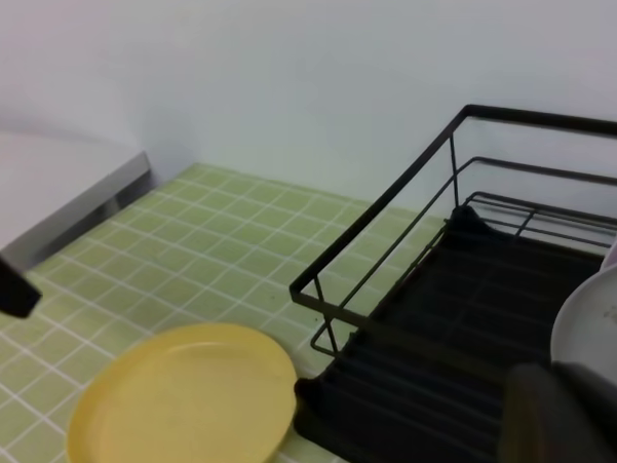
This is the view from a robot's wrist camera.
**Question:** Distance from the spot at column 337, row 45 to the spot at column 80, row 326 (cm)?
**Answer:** Roughly 40.4 cm.

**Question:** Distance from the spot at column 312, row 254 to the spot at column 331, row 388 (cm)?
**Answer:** Roughly 23.0 cm.

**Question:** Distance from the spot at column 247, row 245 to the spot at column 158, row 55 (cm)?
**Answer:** Roughly 31.0 cm.

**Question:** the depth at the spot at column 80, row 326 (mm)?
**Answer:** That's 650 mm.

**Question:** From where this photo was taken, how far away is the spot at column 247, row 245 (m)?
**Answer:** Estimated at 0.741 m.

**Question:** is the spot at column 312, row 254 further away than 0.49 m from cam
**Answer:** Yes

